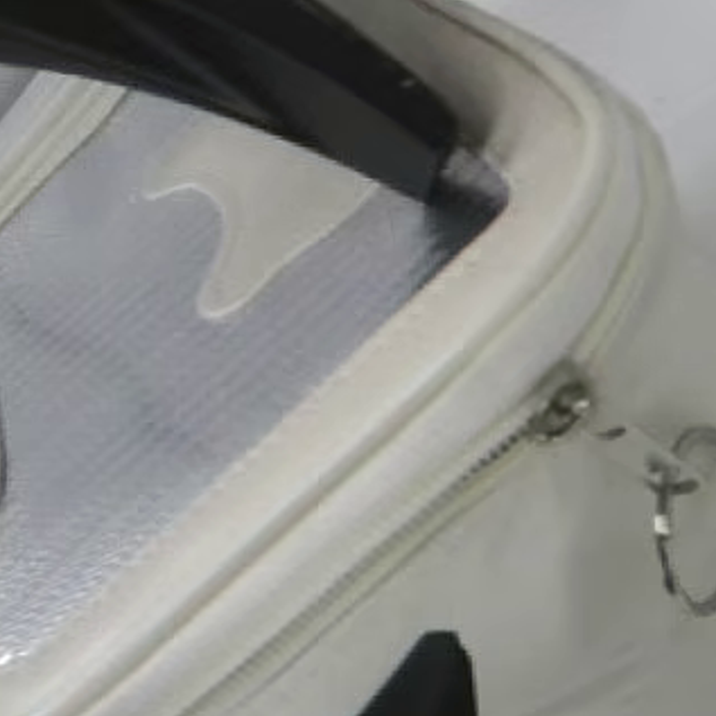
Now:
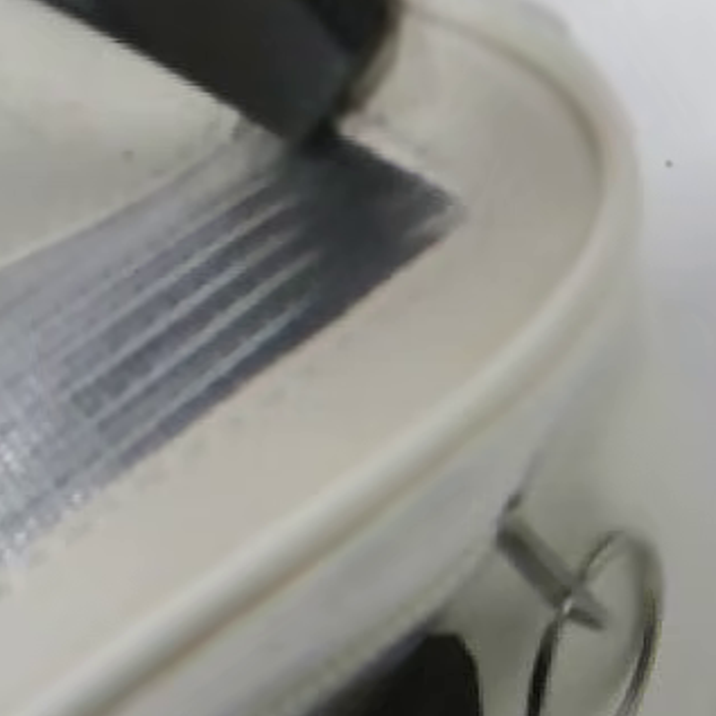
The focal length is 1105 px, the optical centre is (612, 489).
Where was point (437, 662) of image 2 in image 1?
on the gripper
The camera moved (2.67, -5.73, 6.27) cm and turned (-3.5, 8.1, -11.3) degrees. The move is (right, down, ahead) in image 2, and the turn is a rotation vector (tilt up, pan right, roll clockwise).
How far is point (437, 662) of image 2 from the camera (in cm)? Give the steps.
In image 1: it moves with the camera, so can't triangulate
Estimated depth ≈ 10.7 cm
